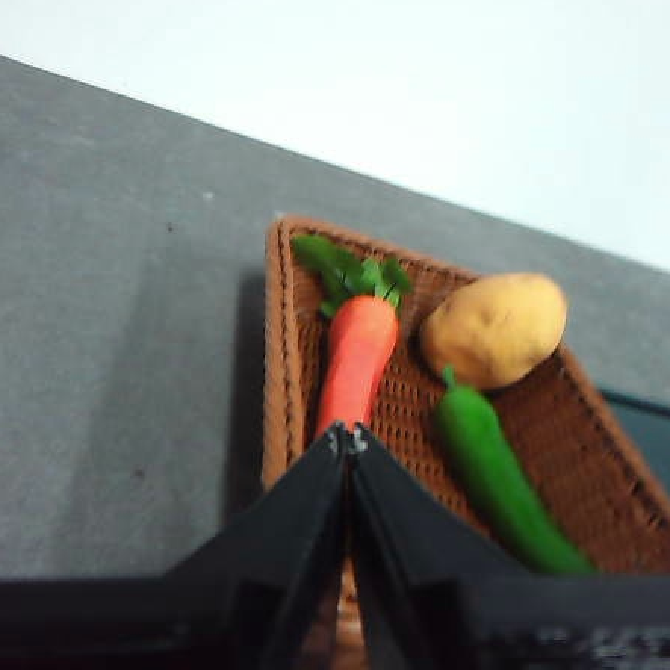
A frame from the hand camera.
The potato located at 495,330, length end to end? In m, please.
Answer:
0.092 m or so.
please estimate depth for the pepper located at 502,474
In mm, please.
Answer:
Its depth is about 331 mm.
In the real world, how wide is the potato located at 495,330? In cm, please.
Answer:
Maybe 6.4 cm.
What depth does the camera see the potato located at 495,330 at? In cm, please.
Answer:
The camera is 39.3 cm from the potato located at 495,330.
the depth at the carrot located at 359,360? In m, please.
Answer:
Maybe 0.352 m.
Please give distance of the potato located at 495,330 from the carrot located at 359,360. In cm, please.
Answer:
Just about 9.0 cm.
